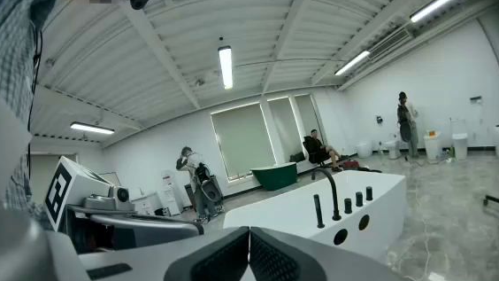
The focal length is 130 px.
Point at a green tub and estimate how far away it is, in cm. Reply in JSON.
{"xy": [272, 177], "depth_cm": 334.6}
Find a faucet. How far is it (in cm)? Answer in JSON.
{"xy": [333, 185], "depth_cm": 65.9}
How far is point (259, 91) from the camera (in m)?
3.65
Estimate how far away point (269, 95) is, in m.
4.04
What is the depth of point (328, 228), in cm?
62.6
